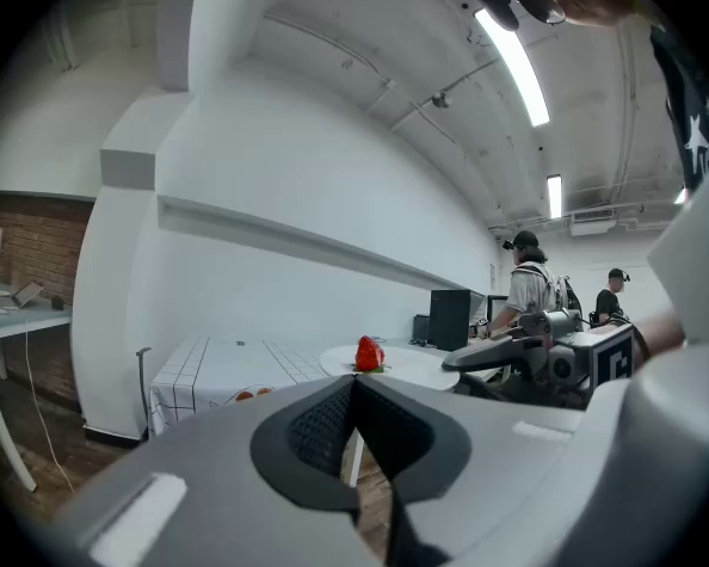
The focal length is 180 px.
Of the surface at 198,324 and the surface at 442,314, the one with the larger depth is the surface at 442,314.
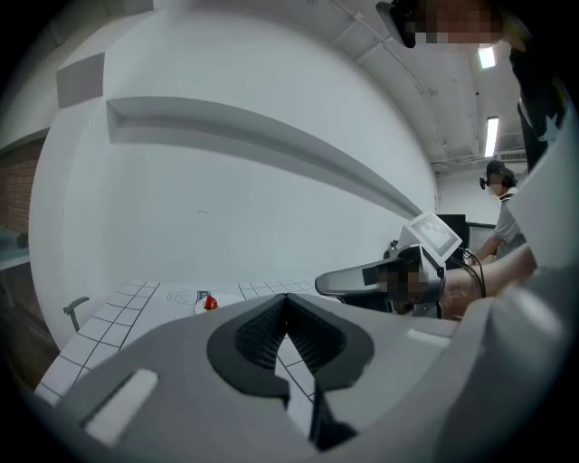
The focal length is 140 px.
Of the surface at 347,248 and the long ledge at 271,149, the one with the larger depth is the surface at 347,248.
